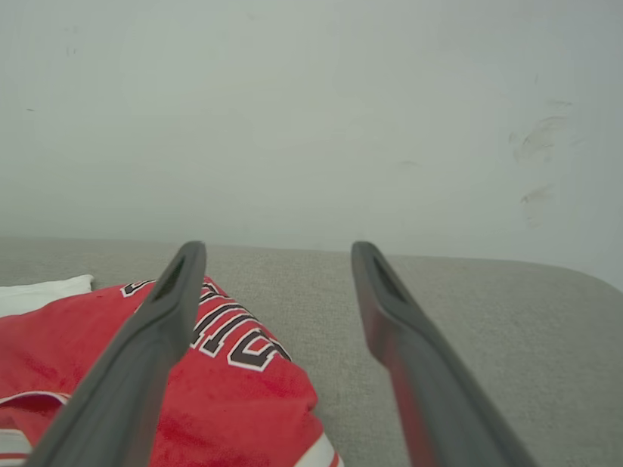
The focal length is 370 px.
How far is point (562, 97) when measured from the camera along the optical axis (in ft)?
1.875

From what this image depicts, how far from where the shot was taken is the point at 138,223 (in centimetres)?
67.8

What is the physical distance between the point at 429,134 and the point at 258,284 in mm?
383

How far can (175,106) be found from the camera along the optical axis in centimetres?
59.0

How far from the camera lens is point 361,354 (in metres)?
0.300

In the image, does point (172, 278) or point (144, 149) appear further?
point (144, 149)

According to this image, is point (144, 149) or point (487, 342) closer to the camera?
point (487, 342)

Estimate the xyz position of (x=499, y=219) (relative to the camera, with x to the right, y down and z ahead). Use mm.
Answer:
(313, -24, 648)

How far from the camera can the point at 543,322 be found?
357 mm

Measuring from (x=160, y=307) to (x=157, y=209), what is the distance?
63.9 centimetres

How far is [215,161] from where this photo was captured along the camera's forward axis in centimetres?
62.5

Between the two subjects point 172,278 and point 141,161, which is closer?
point 172,278

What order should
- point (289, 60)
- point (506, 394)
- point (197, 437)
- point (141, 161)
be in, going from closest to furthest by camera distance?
point (197, 437) < point (506, 394) < point (289, 60) < point (141, 161)

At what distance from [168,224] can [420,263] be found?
18.02 inches

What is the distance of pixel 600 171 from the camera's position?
61.2 centimetres

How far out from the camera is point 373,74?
0.566m

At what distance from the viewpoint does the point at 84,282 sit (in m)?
0.368

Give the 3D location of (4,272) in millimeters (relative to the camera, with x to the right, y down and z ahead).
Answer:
(-358, 46, 392)

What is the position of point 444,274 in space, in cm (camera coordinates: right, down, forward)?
(14.9, 4.6, 43.2)

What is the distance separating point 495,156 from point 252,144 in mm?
388

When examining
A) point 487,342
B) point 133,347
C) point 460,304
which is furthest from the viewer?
point 460,304

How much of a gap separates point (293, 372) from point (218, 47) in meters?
0.520

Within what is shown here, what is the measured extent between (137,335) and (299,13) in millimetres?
575
